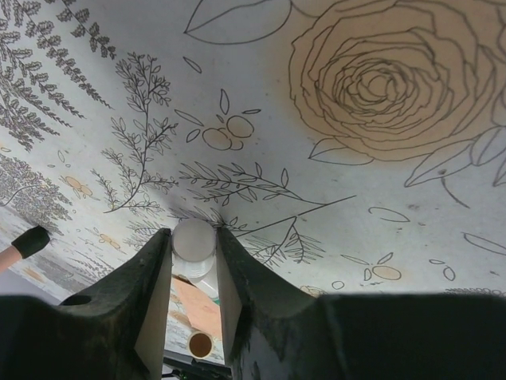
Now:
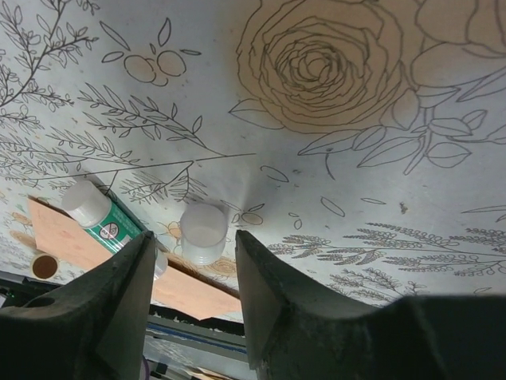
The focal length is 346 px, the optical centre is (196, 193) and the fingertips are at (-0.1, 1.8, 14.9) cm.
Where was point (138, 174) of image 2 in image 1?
[251, 239]
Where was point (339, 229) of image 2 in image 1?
out of view
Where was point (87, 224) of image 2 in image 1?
[215, 296]
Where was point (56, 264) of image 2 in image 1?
[211, 342]
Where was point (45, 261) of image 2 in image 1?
[200, 339]
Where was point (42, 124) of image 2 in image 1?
[162, 207]
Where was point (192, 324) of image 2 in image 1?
out of view
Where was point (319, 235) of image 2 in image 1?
[489, 286]
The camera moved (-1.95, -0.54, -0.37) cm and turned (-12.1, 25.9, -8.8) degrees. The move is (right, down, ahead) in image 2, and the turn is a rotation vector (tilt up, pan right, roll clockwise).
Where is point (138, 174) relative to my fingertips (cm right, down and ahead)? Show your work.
Same point in image 1: (251, 239)
Lens distortion: small
Corrected for the turn = (251, 239) rotated by (12.1, -25.9, 8.8) degrees = (89, 161)
Shift in x = 89 − 138 = -49 px
Pixels from centre = 89 − 196 = -107 px
Depth = (focal length × move right − pixels from centre × move ahead) / shift = (346 × (-1.95) − (-107) × (-0.37)) / (-49) = (-674.7 − 39.59) / (-49) = -714.29 / (-49) = 14.6 cm
Right of the camera = (x − centre x) × depth / focal length = (138 − 196) × 14.6 / 346 = -2.4 cm
Down from the camera = (y − centre y) × depth / focal length = (174 − 193) × 14.6 / 346 = -0.8 cm
From the fingertips = (right, down, depth) − fingertips = (-2.4, -0.8, 14.6) − (-0.1, 1.8, 14.9) = (-2.3, -2.6, -0.3) cm
Between the fingers? no
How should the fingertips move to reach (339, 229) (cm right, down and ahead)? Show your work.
Same point in image 1: out of view, so can't triangulate
Depth ≈ 13.1 cm
Right of the camera = (x − centre x) × depth / focal length = (339 − 196) × 13.1 / 346 = 5.4 cm
Down from the camera = (y − centre y) × depth / focal length = (229 − 193) × 13.1 / 346 = 1.4 cm
From the fingertips = (right, down, depth) − fingertips = (5.4, 1.4, 13.1) − (-0.1, 1.8, 14.9) = (5.5, -0.4, -1.8) cm
Between the fingers? no
